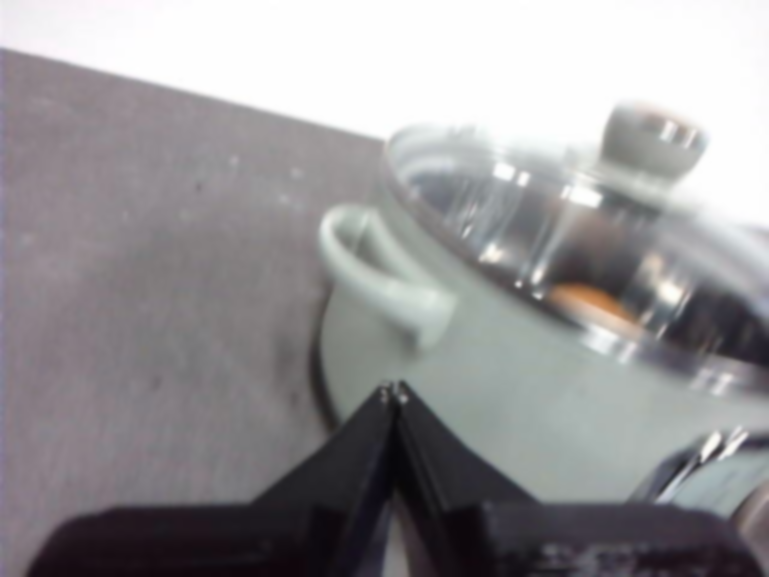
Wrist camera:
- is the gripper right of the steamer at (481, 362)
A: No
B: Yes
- A
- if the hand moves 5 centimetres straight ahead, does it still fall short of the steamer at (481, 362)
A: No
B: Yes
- B
